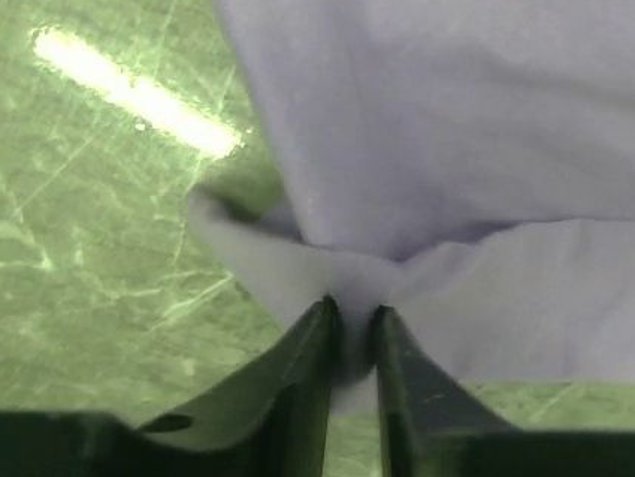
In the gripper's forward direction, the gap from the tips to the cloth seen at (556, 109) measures 82mm.
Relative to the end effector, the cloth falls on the right.
